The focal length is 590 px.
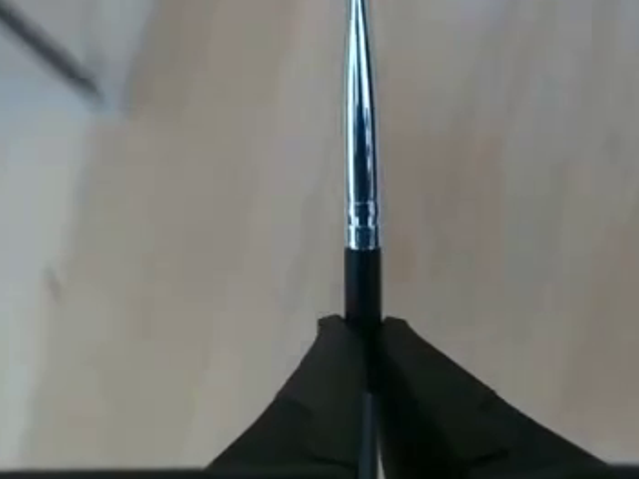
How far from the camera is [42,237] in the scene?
0.162m

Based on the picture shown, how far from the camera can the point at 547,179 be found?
14.7 cm

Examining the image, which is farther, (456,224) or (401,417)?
(456,224)

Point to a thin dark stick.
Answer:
(355,142)

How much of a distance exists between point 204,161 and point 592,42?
0.099m

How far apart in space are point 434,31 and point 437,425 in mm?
105

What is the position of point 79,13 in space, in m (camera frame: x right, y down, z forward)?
(-0.062, -0.058, 0.149)

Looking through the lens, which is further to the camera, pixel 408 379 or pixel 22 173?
pixel 22 173

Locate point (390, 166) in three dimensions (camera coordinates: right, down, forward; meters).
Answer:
(0.018, -0.018, 0.150)

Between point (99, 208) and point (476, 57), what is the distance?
0.105 meters

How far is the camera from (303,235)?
155mm

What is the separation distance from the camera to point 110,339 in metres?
0.166

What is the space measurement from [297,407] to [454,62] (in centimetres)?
10.2

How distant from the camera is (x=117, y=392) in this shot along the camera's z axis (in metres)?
0.169

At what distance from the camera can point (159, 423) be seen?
170 millimetres

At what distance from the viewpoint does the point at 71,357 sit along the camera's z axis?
0.552ft

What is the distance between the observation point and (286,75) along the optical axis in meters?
0.147

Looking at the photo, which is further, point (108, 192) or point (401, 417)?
point (108, 192)
